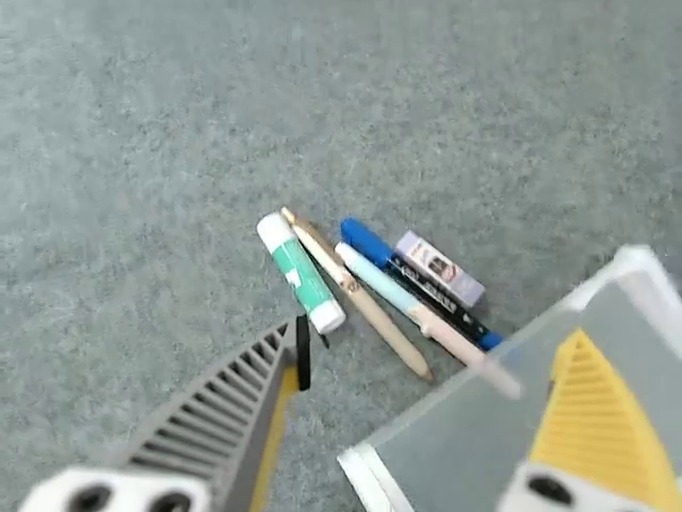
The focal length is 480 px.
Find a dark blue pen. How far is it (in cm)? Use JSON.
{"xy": [356, 234], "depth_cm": 32.1}
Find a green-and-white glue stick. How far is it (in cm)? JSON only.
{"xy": [325, 314], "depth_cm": 29.4}
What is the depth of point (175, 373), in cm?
29.3
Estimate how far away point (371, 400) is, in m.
0.289
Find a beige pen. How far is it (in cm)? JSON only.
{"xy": [313, 242], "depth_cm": 32.0}
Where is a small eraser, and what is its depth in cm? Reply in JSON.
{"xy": [412, 248], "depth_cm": 31.5}
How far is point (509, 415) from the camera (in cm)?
28.8
